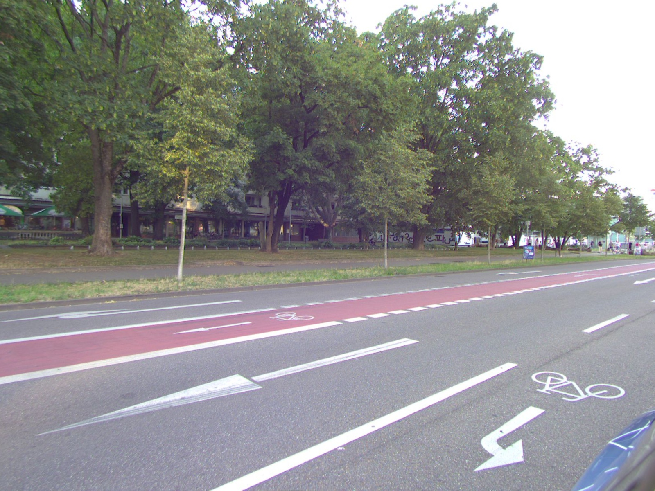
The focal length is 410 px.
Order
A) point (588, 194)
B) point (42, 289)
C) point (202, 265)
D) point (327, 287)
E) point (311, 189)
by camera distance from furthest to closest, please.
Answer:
point (588, 194), point (311, 189), point (202, 265), point (327, 287), point (42, 289)

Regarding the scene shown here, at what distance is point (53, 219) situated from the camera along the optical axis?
37.2 metres

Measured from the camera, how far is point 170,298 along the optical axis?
9.97m

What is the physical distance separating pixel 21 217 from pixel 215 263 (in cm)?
3595

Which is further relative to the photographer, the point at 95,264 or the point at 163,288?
the point at 95,264

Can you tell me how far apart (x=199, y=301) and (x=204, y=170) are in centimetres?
382

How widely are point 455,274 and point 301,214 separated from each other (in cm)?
5064

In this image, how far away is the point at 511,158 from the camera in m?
29.8

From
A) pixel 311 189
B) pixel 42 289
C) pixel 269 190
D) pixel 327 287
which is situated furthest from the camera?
pixel 311 189

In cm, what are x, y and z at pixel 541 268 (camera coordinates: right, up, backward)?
(1242, -126, -2482)

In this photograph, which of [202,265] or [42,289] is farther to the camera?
[202,265]

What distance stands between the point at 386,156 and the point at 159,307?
1257cm

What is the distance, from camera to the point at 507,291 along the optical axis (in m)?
12.6

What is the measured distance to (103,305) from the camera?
8746 mm

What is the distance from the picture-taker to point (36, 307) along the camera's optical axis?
27.2ft

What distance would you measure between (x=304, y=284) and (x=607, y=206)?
36298 millimetres

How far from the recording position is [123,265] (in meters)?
14.9

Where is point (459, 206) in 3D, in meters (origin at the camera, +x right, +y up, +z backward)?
(9.90, 2.85, -31.62)

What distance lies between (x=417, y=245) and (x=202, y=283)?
2478cm

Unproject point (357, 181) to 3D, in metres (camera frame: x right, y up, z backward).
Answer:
(1.35, 2.76, -18.46)

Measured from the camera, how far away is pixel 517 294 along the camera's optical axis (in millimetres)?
12017

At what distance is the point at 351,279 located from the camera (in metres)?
15.2

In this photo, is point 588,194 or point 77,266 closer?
point 77,266
